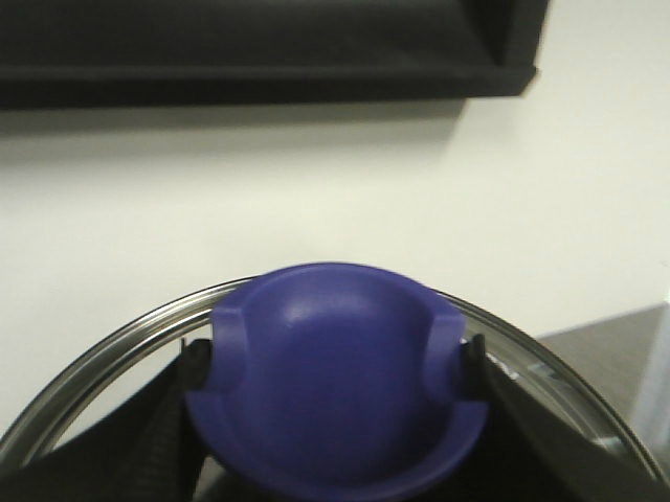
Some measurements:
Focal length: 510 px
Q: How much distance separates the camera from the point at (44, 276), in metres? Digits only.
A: 0.369
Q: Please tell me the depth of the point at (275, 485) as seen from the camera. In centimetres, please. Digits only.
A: 8.1
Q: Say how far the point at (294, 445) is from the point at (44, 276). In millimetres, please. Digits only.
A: 335
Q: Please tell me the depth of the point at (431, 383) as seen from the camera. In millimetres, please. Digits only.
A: 110
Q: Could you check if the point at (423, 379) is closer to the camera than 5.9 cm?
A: nope
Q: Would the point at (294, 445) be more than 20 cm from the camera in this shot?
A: nope
